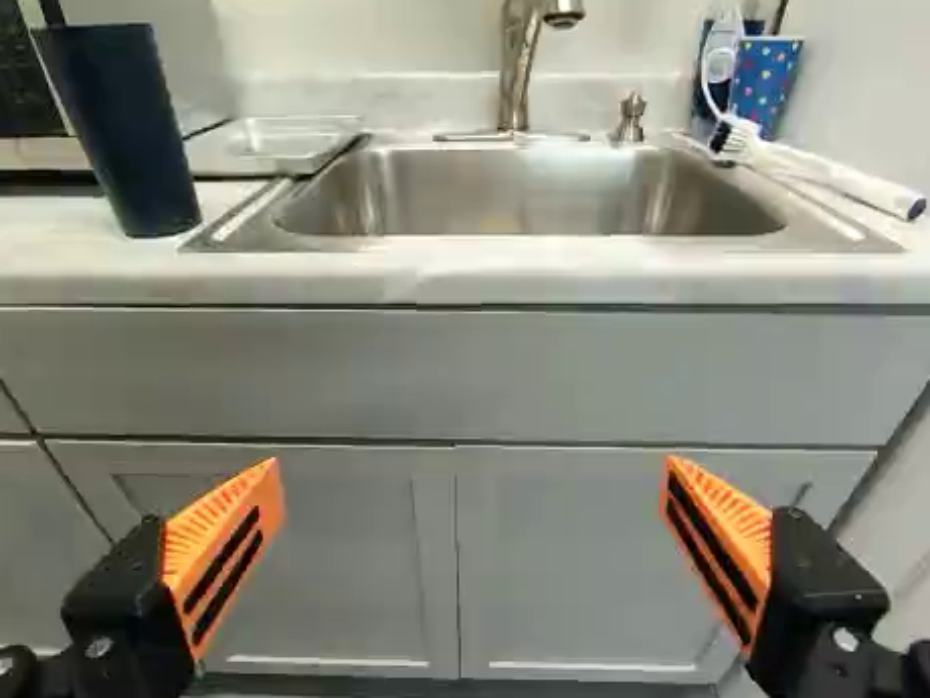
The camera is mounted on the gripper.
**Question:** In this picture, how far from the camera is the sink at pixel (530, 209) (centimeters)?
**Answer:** 81.6

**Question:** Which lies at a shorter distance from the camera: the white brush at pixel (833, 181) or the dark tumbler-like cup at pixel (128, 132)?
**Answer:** dark tumbler-like cup

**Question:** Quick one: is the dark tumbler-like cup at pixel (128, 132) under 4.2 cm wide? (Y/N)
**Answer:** N

